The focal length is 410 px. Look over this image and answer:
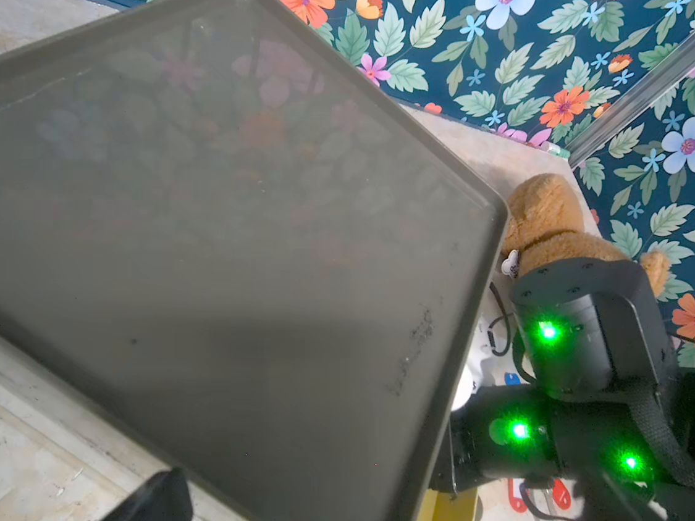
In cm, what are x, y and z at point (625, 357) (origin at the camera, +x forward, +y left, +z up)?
(18.7, -13.5, -4.4)

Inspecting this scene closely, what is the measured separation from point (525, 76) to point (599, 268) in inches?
22.27

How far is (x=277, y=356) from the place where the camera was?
15.1 cm

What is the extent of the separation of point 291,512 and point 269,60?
192mm

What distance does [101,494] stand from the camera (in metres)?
0.284

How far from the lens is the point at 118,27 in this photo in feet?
0.601

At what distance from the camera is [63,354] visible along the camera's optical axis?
0.414ft

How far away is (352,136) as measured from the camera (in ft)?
0.720

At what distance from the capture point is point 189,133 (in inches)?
7.06

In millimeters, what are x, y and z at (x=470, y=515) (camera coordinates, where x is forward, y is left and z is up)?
(316, -98, -188)

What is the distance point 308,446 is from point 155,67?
0.523ft

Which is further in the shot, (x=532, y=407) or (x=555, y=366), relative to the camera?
(x=532, y=407)

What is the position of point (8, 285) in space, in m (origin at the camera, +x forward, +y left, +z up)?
(0.129, 0.096, -0.007)

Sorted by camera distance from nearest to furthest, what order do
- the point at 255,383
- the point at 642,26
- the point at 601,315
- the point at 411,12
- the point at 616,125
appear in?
the point at 255,383
the point at 601,315
the point at 411,12
the point at 642,26
the point at 616,125

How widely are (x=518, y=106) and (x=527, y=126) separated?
61 millimetres

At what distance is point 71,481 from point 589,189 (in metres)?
0.881

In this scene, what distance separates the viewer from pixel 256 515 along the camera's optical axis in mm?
123

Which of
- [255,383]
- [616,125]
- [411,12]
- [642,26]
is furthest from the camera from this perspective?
[616,125]

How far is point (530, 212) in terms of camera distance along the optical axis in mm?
493

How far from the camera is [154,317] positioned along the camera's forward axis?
141 millimetres

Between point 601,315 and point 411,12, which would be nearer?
point 601,315

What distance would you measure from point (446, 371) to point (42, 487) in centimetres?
26.4

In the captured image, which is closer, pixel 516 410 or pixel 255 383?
pixel 255 383
